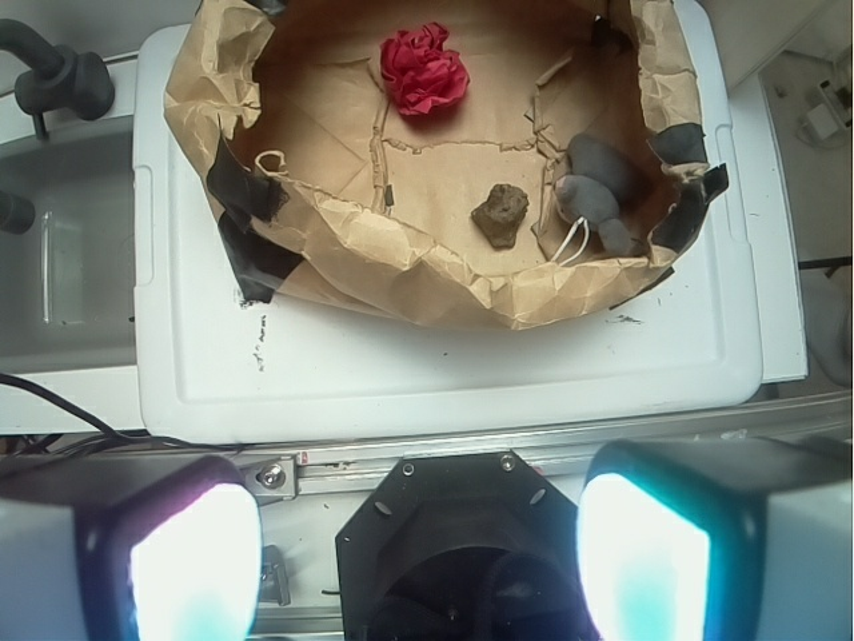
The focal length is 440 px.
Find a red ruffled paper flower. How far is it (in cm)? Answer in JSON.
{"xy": [424, 76], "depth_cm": 26.4}
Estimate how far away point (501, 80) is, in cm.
28.7
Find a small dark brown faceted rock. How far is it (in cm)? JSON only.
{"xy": [499, 217], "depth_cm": 26.5}
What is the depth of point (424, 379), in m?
0.281
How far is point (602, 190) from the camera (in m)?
0.250
